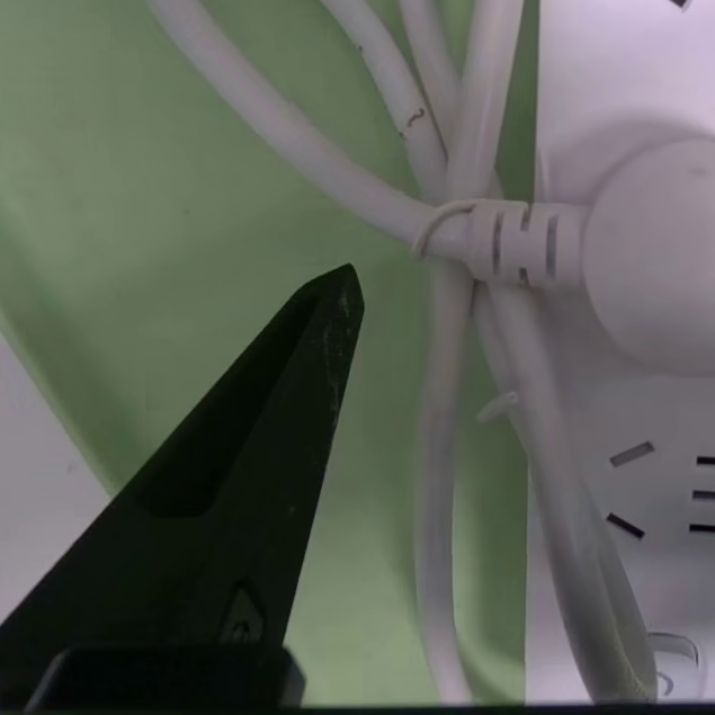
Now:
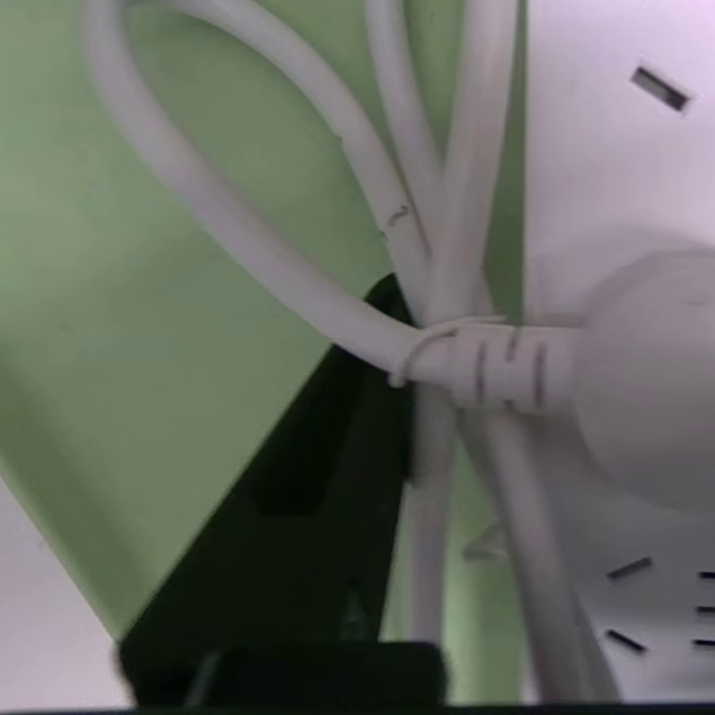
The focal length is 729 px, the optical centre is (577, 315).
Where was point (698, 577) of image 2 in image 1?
[695, 462]
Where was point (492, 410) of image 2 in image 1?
[506, 283]
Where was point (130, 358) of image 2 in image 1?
[159, 271]
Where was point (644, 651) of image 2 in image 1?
[643, 536]
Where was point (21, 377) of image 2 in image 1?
[55, 290]
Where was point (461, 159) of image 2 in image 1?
[483, 54]
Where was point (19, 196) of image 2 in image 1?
[57, 111]
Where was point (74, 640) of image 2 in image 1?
hidden
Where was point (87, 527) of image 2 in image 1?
[115, 437]
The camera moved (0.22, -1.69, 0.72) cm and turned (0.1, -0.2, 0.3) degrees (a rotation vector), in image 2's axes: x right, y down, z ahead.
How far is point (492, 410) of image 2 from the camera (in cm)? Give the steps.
Same point in image 1: (506, 283)
Lens distortion: small
Without the rotation = (506, 283) rotated by (-0.1, 0.2, -0.3) degrees = (508, 285)
Shift in y = 285 - 410 = -125 px
Pixels from centre = 285 - 315 = -30 px
Depth = (focal length * move down - pixels from centre * move ahead) / shift = (729 * (-1.69) - (-30) * 0.72) / (-125) = (-1232.01 - (-21.6)) / (-125) = -1210.41 / (-125) = 9.7 cm
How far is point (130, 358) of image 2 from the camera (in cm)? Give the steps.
Same point in image 1: (159, 271)
Lens distortion: small
Without the rotation = (159, 271) rotated by (-0.1, 0.2, -0.3) degrees = (162, 275)
Shift in y = 275 - 358 = -83 px
Pixels from centre = 275 - 315 = -40 px
Depth = (focal length * move down - pixels from centre * move ahead) / shift = (729 * (-1.69) - (-40) * 0.72) / (-83) = (-1232.01 - (-28.8)) / (-83) = -1203.21 / (-83) = 14.5 cm
